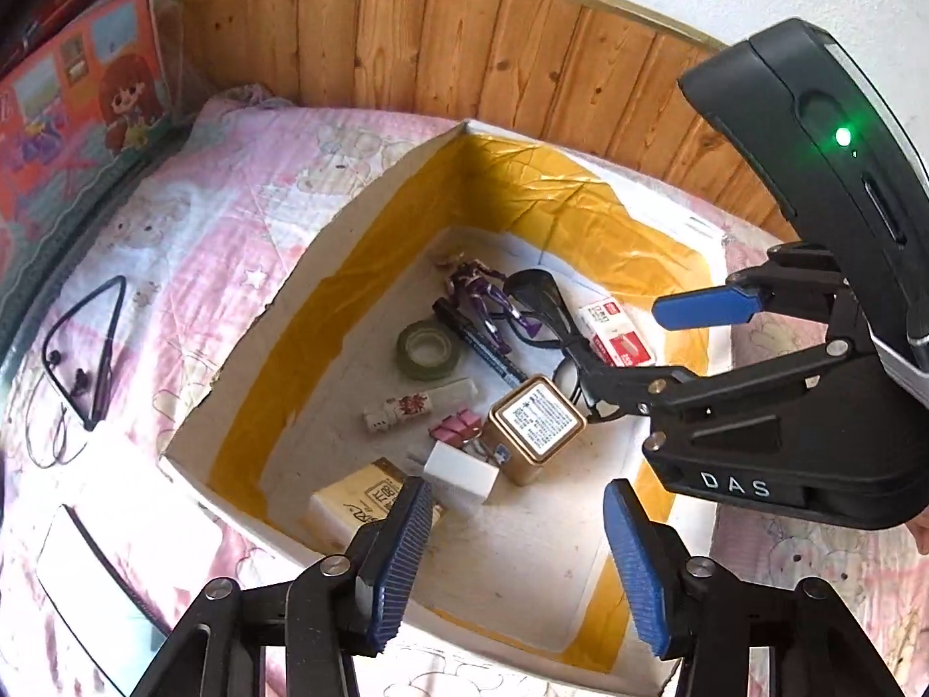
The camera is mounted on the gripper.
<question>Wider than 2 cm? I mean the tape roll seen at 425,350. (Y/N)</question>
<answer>Y</answer>
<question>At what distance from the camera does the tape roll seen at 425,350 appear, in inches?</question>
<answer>about 11.5 in</answer>
